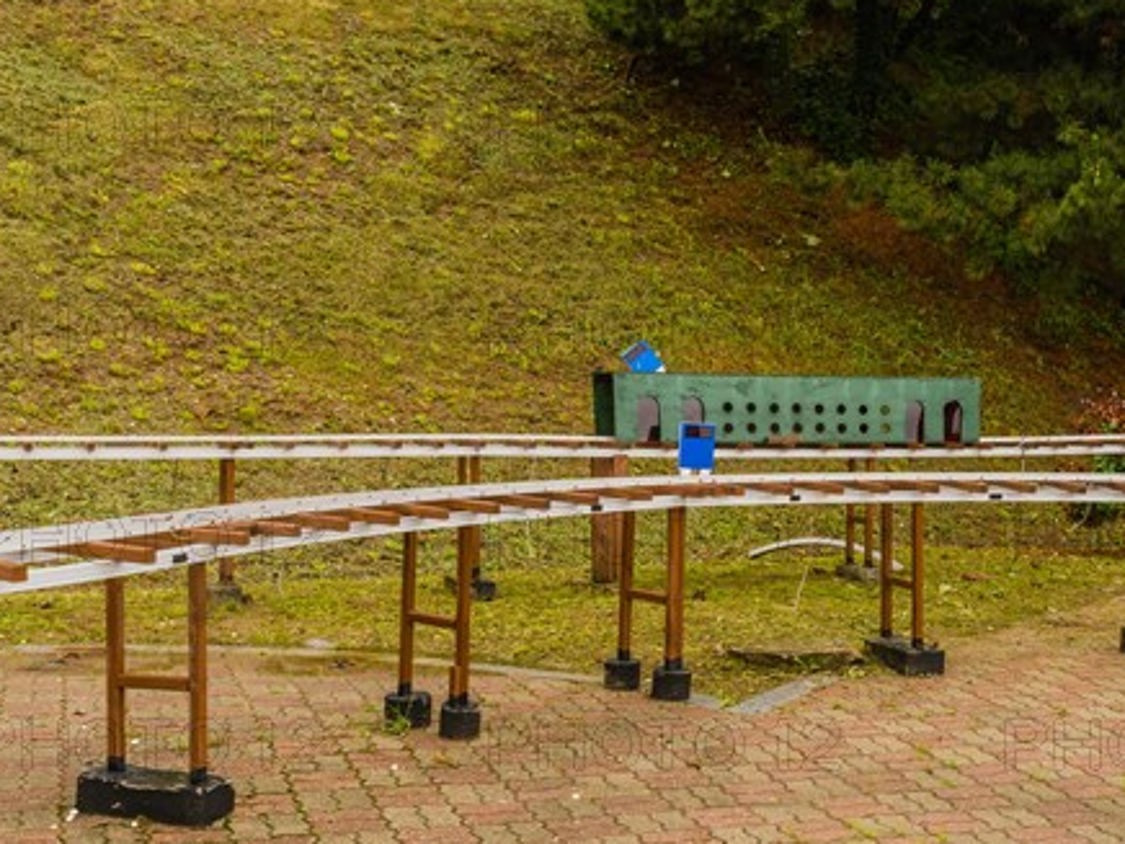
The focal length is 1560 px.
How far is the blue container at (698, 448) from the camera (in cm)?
949.2
